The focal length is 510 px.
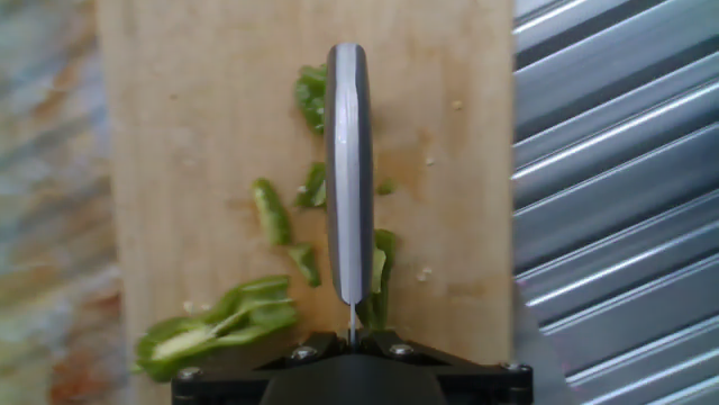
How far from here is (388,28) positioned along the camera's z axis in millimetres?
275

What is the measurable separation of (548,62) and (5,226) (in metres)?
0.34

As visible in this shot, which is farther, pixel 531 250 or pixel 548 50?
pixel 531 250

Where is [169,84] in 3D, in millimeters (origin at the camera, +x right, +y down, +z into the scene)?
(-106, -62, 278)

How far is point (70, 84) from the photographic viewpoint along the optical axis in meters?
0.28

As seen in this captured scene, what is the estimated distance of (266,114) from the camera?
274 millimetres

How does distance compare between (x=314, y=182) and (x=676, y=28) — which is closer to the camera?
(x=314, y=182)

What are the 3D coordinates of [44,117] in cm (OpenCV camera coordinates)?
(-18.4, -4.6, 29.5)

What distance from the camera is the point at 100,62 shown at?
0.912ft

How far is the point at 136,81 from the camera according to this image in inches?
11.02

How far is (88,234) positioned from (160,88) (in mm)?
96

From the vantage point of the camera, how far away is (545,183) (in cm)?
31.1

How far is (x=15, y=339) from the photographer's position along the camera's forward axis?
322mm

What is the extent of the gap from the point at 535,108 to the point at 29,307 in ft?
1.09

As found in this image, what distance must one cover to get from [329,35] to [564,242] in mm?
190

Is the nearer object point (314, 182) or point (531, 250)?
point (314, 182)

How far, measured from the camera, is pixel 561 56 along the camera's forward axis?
0.30 m

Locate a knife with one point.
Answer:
(349, 179)
